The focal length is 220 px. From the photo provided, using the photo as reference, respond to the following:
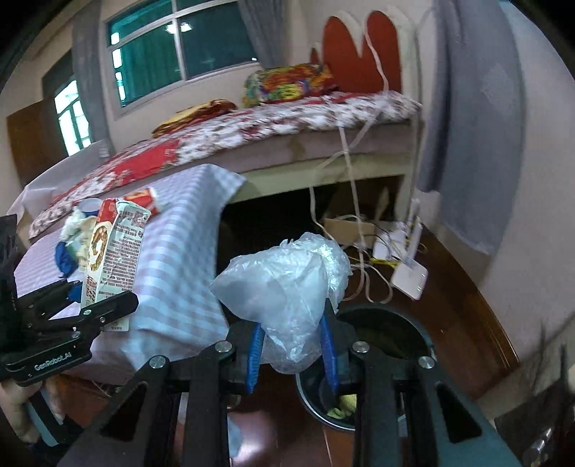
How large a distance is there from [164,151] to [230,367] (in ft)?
2.358

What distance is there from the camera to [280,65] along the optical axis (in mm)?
1528

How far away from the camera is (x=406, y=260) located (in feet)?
2.274

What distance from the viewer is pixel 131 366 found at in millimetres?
170

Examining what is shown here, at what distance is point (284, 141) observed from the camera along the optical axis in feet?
1.967

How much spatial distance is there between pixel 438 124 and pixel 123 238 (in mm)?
608

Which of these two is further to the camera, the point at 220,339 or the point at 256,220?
the point at 256,220

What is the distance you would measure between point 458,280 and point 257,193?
758mm

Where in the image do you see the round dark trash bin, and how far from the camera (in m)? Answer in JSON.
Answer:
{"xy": [421, 334], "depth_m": 0.318}

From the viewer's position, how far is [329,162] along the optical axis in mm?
661

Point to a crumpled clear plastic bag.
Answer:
[288,287]

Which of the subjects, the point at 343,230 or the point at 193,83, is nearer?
the point at 343,230

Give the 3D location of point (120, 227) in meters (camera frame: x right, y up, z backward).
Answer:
(-0.131, 0.016, -0.133)

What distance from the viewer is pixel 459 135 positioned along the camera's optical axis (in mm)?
311

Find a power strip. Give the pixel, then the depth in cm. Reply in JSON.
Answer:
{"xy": [401, 252], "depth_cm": 75.6}

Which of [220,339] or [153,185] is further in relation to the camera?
[153,185]

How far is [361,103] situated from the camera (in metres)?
0.568

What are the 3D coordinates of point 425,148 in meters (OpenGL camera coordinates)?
(0.344, 0.253, -0.444)

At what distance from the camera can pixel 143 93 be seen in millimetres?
1490

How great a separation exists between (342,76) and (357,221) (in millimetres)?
913

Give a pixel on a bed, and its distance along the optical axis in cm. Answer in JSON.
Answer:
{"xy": [288, 122], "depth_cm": 56.5}
